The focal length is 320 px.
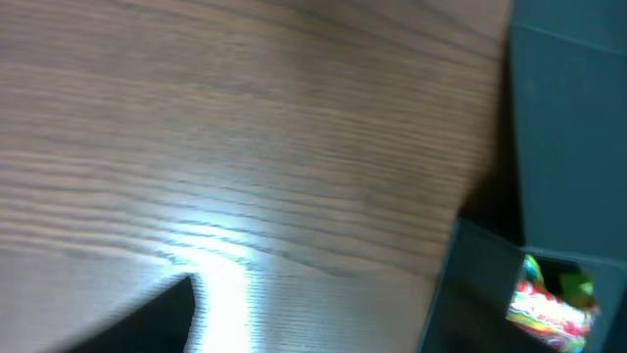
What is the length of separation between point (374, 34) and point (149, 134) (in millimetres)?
191

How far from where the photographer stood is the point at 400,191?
273 millimetres

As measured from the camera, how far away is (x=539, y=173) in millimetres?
217

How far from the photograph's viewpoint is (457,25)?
9.99 inches

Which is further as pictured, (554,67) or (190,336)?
(554,67)

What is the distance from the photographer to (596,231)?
21.2cm

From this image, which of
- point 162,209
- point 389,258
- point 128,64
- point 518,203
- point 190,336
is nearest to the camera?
point 190,336

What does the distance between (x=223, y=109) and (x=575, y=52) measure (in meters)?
0.291

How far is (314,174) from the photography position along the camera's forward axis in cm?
26.2

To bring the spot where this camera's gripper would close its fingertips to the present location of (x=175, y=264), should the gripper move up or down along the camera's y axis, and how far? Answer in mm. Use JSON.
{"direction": "down", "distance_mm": 38}

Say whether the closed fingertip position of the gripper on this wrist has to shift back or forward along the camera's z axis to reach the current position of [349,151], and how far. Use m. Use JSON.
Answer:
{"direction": "forward", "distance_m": 0.166}

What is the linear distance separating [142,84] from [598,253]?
339 millimetres

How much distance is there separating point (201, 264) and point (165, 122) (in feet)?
0.388

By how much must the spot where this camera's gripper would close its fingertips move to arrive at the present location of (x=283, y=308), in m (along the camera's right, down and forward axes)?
(-0.027, 0.082, 0.184)

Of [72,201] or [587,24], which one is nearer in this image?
[72,201]

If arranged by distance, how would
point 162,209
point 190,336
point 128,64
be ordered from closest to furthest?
point 190,336
point 128,64
point 162,209

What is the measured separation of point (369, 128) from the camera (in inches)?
10.25

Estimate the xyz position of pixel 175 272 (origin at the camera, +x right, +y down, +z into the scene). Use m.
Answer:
(-0.116, 0.079, 0.263)

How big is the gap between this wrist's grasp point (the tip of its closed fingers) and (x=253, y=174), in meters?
0.172

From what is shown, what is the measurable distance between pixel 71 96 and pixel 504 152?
1.150 feet

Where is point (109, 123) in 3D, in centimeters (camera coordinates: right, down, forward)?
(-15.5, -4.1, 23.7)

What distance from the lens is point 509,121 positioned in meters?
0.273

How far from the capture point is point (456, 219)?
28.3cm

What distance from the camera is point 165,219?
0.255 m

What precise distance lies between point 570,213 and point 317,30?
0.723 ft

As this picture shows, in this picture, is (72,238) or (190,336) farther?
(72,238)

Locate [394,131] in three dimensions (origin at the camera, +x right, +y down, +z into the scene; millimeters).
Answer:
(65, -37, 263)
